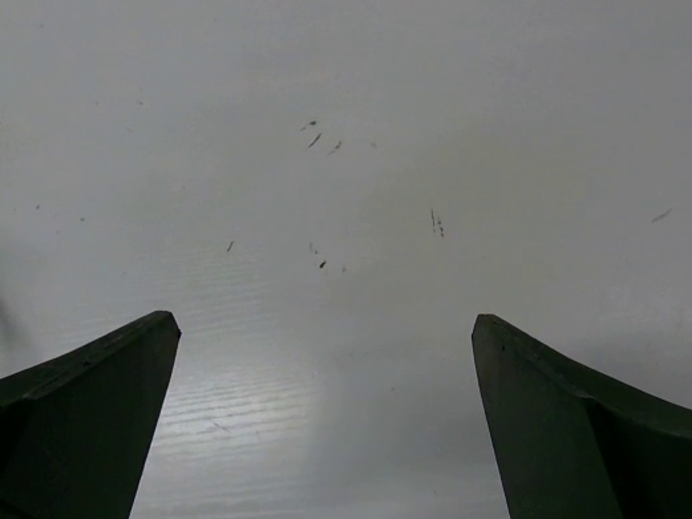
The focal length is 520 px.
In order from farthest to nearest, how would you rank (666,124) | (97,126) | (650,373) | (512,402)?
(97,126)
(666,124)
(650,373)
(512,402)

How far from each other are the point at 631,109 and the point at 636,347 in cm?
13.6

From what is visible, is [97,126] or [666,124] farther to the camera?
[97,126]

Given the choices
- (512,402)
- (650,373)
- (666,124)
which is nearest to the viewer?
(512,402)

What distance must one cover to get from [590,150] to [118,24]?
31.2 centimetres

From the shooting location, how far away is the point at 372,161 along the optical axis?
304 mm

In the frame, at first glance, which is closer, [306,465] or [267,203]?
[306,465]

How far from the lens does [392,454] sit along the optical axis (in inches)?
10.28

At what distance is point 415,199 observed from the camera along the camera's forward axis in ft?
0.97

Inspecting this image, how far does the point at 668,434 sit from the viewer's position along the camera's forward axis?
66 millimetres

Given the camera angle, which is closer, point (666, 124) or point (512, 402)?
point (512, 402)

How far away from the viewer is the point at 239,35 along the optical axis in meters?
0.34

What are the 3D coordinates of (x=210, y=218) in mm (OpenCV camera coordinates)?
(-79, -24, 304)

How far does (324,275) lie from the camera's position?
289 millimetres

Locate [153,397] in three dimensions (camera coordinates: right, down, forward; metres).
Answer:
(-0.050, 0.036, 0.135)

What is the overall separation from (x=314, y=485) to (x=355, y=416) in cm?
4.0

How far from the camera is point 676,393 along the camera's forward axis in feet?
0.84

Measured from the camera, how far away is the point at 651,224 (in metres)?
0.28

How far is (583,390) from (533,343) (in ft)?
0.10

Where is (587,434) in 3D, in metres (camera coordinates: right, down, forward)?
(0.038, 0.027, 0.081)

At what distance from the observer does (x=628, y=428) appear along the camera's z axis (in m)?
0.07

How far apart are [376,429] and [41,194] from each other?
0.806 feet

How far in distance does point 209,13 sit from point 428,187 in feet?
0.62
